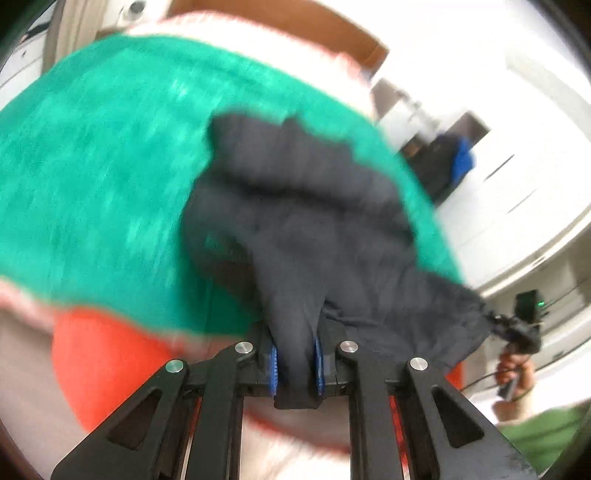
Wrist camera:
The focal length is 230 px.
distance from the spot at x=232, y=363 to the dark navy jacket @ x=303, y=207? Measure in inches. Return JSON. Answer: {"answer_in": 4}
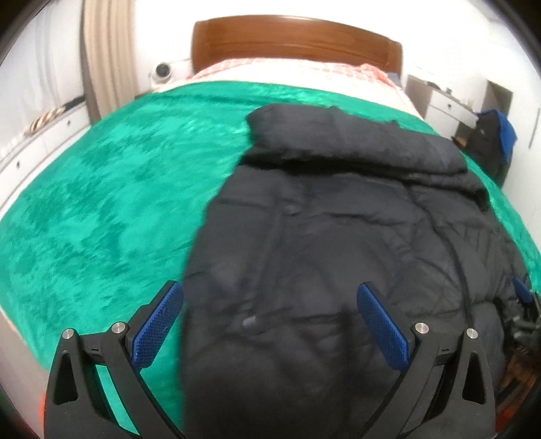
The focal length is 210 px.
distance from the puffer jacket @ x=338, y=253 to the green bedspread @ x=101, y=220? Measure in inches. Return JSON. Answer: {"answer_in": 12}
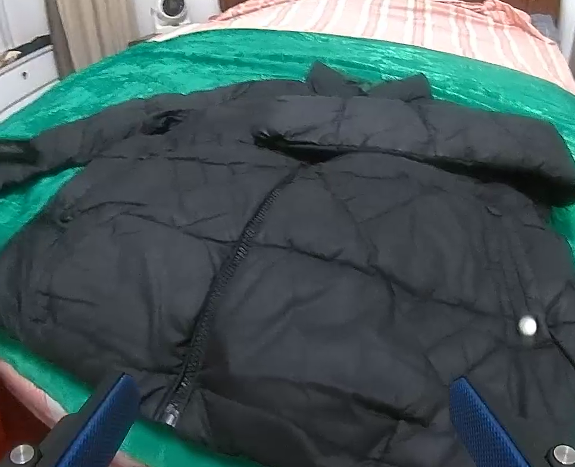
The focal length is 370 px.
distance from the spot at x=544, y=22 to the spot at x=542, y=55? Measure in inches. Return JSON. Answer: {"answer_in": 14}
